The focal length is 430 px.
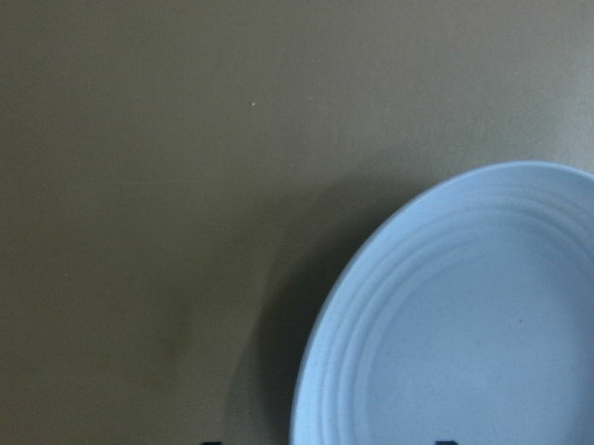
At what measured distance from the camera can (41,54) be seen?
161 millimetres

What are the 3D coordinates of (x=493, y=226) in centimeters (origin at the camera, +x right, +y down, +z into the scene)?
(9.6, 0.1, 21.1)

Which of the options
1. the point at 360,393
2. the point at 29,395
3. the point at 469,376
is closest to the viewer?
the point at 29,395

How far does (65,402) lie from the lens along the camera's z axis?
0.166 metres

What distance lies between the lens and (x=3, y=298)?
159 mm

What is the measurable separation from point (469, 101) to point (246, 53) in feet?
0.370

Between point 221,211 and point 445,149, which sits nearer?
point 221,211

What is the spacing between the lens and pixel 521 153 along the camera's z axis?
0.739ft

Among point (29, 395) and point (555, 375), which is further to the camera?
point (555, 375)

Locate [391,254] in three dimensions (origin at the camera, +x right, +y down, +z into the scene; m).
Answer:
(0.041, 0.013, 0.187)

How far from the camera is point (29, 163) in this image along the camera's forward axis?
0.160m

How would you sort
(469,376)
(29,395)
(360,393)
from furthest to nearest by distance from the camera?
(469,376), (360,393), (29,395)

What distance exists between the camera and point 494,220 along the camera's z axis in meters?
0.210

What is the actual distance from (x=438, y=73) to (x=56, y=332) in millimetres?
203

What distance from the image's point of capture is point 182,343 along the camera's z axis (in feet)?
0.584

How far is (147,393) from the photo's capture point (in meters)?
0.174

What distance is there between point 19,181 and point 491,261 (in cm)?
21.1

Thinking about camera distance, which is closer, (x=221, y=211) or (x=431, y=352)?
(x=221, y=211)

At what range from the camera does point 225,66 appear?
181mm

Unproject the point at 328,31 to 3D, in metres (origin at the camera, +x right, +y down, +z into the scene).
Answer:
(0.014, -0.087, 0.193)

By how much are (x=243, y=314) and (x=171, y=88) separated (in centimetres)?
9.8

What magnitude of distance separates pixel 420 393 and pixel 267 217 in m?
0.112

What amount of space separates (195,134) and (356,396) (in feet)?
0.438
